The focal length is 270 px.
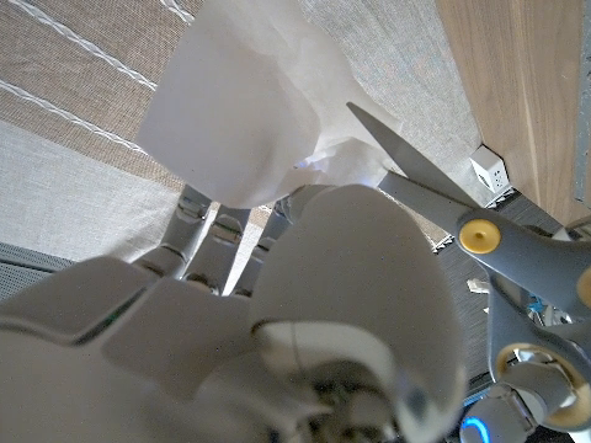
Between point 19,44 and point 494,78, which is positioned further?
point 494,78

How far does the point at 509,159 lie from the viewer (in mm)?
727

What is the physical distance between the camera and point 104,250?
50.7cm

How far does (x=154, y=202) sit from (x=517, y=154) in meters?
0.799

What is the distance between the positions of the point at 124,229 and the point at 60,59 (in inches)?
10.37

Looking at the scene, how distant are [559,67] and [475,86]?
0.219 meters

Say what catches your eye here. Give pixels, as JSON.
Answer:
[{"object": "white tissue", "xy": [235, 117]}, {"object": "scissors", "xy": [501, 240]}]

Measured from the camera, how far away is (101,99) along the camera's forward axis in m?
0.361

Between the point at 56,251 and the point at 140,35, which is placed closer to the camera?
the point at 140,35

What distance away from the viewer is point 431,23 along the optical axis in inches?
20.67

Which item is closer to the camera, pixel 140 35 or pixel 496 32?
pixel 140 35

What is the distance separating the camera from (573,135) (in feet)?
1.521

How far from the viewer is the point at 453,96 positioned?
0.641m

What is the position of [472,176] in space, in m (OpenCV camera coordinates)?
(0.526, -0.123, 0.851)

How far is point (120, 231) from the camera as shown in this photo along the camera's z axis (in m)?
0.495

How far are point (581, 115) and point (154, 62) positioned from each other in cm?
59.8

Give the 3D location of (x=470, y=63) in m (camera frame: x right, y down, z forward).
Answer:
(0.329, -0.275, 0.542)

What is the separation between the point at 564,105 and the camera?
43.0 centimetres
